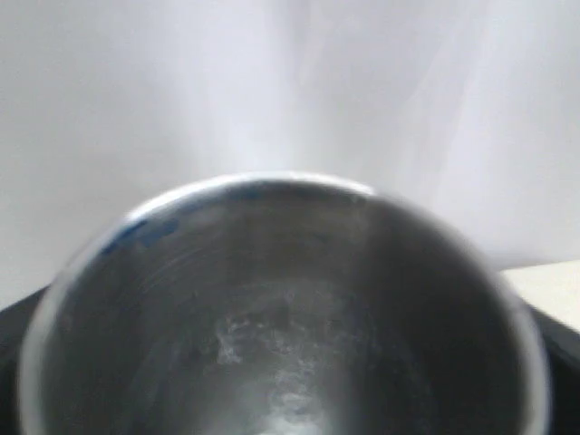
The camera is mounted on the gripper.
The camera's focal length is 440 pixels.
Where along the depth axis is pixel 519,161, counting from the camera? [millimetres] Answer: Roughly 245 millimetres from the viewpoint.
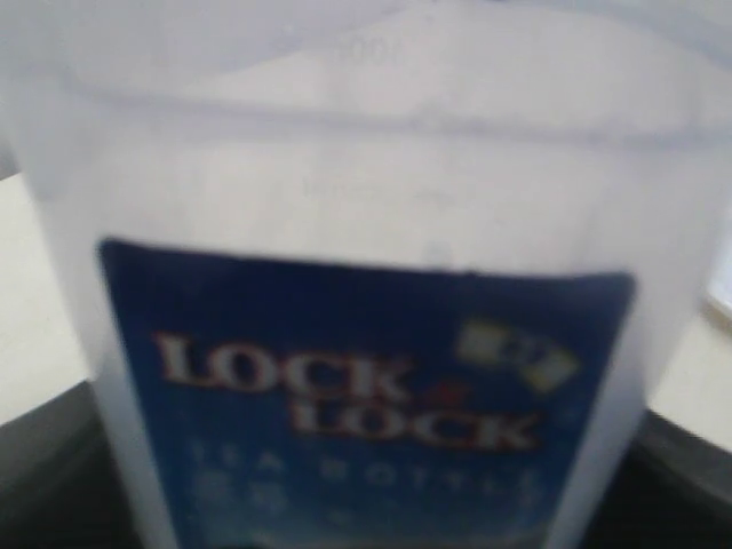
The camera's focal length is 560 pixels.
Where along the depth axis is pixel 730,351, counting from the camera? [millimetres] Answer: Roughly 194 millimetres from the viewpoint.
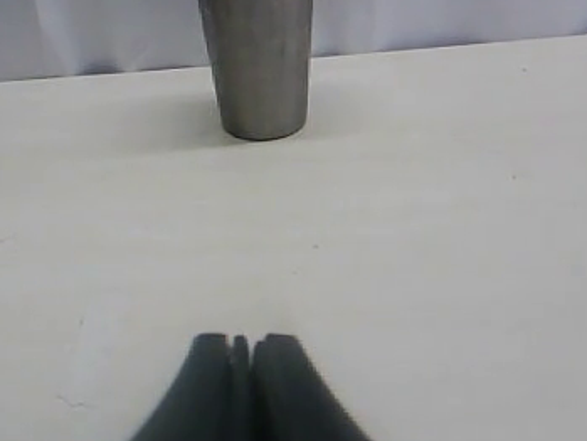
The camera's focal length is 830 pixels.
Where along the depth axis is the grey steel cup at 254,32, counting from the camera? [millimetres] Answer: Roughly 525 millimetres from the viewpoint.
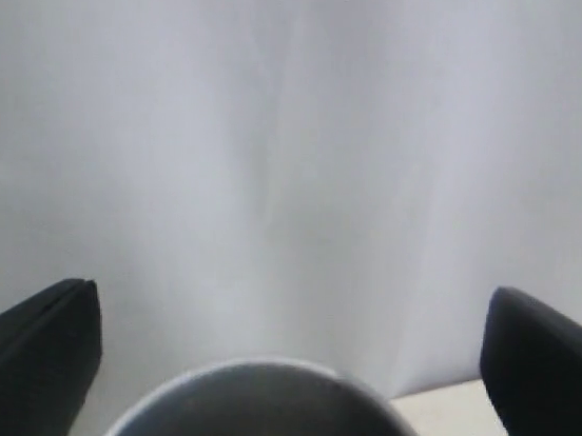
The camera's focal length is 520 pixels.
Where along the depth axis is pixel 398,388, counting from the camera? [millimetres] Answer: Roughly 303 millimetres from the viewpoint.
